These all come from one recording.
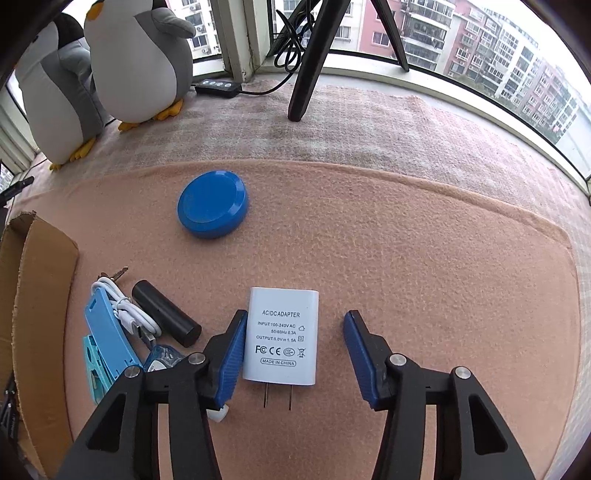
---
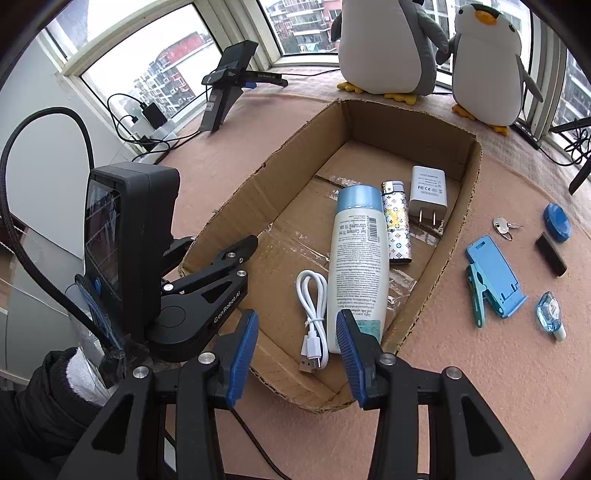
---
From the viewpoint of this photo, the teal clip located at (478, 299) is 6 in away.
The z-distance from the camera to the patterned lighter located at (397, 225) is 7 in.
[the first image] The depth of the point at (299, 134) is 7 in.
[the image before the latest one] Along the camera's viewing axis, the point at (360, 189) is 6 in out.
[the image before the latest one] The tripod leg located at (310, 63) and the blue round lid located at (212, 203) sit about 5 in from each other.
